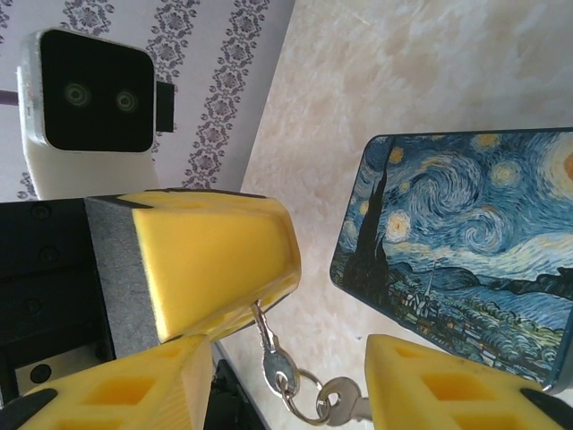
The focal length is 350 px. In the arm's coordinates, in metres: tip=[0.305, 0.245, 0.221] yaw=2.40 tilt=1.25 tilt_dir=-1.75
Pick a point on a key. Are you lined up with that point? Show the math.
Key: pixel (279, 367)
Going straight down, the gripper lands at: (542, 370)
Error right in the picture ≈ -0.009 m
Error up in the picture ≈ -0.003 m
Picture right, in the arm's axes = (cos(yaw), sin(yaw)) = (cos(2.40), sin(2.40)) = (-0.737, 0.675)
Picture up, in the arm's axes = (-sin(yaw), cos(yaw)) = (-0.675, -0.737)
Move = error right · picture right + error up · picture up = -0.009 · (-0.737, 0.675) + (-0.003) · (-0.675, -0.737) = (0.009, -0.004) m
New position = tip + move = (0.305, 0.245) + (0.009, -0.004) = (0.314, 0.241) m
Length of the move = √(0.009² + (-0.004)²) = 0.010 m
Lined up (within 0.02 m)? 0.010 < 0.02, so yes
